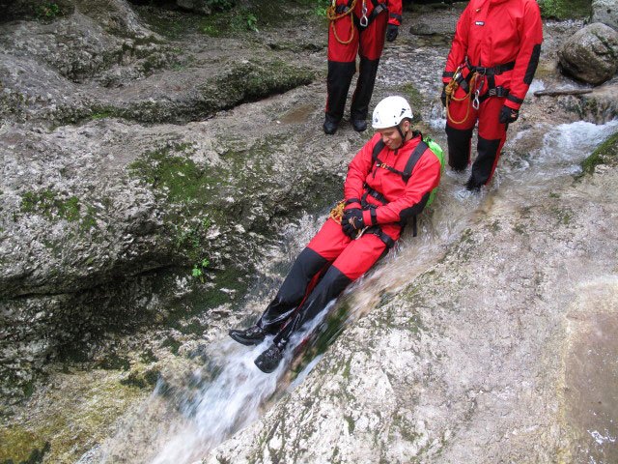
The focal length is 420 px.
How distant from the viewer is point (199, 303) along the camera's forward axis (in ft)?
15.5

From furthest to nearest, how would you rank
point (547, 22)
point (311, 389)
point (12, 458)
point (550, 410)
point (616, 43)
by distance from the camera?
point (547, 22) > point (616, 43) > point (12, 458) > point (311, 389) > point (550, 410)

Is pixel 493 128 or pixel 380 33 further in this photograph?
pixel 380 33

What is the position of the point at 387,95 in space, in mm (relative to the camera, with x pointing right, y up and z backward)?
(1226, 2129, -6559)

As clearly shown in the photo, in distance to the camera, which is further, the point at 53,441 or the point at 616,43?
the point at 616,43

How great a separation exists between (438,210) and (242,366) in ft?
8.69

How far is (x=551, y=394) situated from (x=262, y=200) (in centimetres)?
342

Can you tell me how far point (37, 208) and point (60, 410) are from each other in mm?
1921

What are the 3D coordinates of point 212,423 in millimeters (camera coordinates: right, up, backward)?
(-898, -1792, -3934)

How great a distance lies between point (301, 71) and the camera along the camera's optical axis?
6984 millimetres

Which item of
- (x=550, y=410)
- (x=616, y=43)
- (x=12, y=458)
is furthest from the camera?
(x=616, y=43)

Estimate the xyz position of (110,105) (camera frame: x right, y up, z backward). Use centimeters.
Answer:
(-253, 160, -536)

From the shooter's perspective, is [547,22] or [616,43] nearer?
[616,43]

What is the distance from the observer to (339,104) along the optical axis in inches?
219

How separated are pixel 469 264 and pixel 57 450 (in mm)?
3977

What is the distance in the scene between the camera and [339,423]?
2611 mm

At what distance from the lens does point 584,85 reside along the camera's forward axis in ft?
21.8

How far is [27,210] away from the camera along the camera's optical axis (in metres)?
3.95

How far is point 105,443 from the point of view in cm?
384

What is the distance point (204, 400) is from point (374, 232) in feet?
7.63

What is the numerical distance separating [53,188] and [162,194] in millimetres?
1018

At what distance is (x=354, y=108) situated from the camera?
5.67 metres

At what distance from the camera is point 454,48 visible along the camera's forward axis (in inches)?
172
